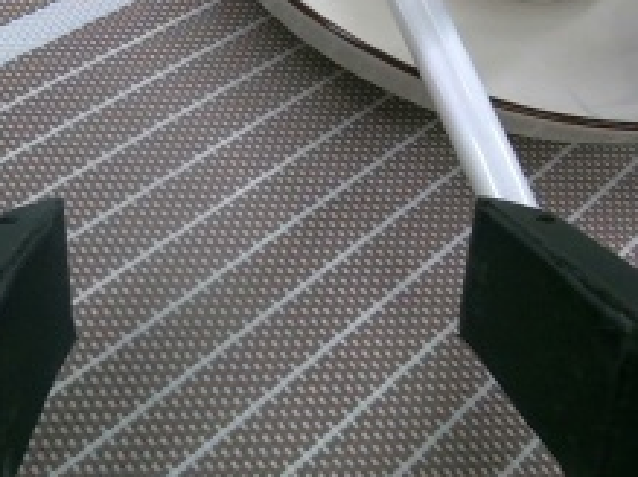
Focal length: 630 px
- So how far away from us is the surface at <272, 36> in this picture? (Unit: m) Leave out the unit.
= 0.166
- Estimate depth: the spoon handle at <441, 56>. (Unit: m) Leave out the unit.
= 0.119
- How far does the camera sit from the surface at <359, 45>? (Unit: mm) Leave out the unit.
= 129
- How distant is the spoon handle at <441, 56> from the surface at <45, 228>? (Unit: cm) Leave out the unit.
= 7.7
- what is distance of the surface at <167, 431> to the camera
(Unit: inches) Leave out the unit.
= 4.6
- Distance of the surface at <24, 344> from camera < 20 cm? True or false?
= True
